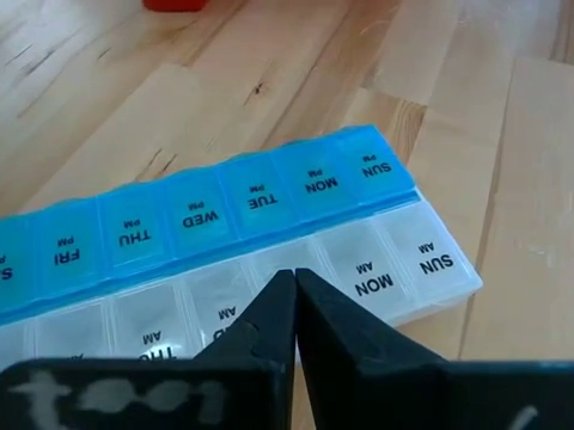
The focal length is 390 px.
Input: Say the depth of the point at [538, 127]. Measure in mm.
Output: The point at [538, 127] sits about 246 millimetres away.
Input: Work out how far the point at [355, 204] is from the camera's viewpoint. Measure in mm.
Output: Around 168 millimetres.
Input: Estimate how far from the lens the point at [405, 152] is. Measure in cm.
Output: I'd estimate 23.0 centimetres.
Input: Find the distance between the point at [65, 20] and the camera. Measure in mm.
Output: Roughly 302 millimetres.
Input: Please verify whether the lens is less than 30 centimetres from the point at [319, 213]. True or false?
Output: true
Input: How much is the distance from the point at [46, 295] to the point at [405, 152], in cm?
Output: I'd say 19.6 centimetres.
